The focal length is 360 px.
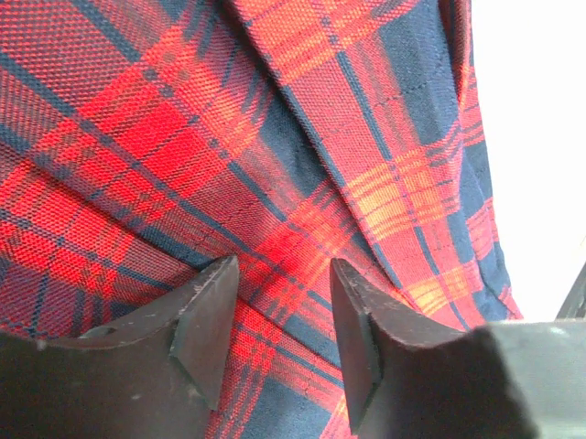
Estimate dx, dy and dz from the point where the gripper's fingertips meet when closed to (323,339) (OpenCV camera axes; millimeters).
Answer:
(19, 40, 24)

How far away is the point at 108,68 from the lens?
0.307ft

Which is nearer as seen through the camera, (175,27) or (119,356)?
(119,356)

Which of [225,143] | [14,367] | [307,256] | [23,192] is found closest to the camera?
[14,367]

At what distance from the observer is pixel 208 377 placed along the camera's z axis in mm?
113

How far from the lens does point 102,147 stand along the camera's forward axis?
3.97 inches

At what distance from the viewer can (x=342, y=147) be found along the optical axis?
139 mm

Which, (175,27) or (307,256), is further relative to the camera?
(307,256)

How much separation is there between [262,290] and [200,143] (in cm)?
6.7

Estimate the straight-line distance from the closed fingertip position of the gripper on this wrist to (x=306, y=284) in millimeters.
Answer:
21

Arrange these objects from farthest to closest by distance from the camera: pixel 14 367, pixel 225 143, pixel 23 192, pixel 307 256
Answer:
pixel 307 256 > pixel 225 143 > pixel 23 192 > pixel 14 367

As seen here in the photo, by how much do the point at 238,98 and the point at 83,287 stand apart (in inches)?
3.01

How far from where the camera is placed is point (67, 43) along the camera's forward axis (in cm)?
8.7

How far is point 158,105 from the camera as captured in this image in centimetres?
10.4

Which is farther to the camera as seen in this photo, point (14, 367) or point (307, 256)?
point (307, 256)

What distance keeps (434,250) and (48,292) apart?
166 millimetres

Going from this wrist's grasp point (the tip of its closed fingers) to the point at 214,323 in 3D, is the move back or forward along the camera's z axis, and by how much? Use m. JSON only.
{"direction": "back", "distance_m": 0.032}

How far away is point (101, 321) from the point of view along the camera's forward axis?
4.52 inches

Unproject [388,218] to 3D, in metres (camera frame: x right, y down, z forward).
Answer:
(0.044, -0.003, 0.168)

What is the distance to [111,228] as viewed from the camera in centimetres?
11.1

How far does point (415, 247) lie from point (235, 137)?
109mm

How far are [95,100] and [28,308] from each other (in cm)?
6.1

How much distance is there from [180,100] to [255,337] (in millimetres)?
99

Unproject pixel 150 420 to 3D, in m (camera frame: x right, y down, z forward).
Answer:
(-0.031, 0.042, 0.076)

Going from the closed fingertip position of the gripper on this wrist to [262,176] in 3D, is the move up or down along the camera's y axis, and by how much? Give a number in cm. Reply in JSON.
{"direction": "up", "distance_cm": 3.4}

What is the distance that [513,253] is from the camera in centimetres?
31.2

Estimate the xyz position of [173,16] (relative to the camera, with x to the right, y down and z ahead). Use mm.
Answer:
(-33, -57, 97)
